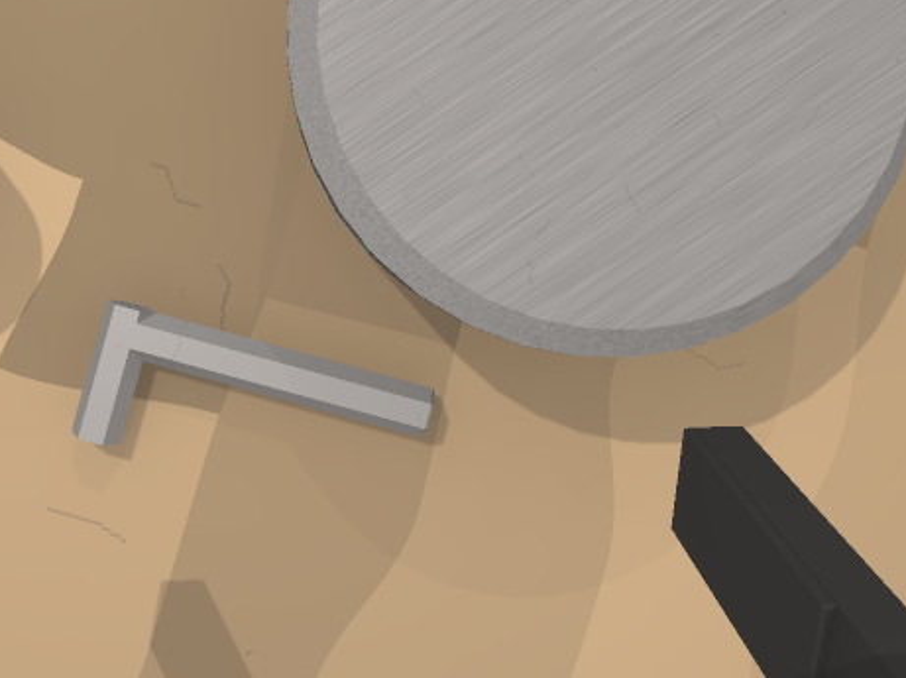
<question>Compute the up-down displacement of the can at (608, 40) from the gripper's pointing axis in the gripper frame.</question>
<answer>up: 0.044 m</answer>
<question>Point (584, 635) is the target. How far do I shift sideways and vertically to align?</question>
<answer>right: 0.047 m, then down: 0.053 m</answer>
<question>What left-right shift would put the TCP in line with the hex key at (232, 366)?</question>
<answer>left: 0.010 m</answer>
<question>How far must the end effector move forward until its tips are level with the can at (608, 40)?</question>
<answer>roughly 0.031 m</answer>
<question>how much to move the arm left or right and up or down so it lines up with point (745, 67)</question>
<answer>right: 0.058 m, then up: 0.040 m</answer>
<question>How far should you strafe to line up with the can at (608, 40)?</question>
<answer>right: 0.041 m</answer>
